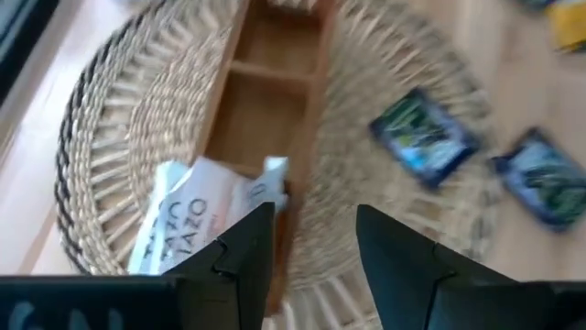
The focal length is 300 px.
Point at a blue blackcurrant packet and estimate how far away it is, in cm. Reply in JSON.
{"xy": [428, 140], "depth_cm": 24.9}
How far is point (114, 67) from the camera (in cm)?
27.8
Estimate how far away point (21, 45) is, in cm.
28.2
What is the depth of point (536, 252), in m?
0.231
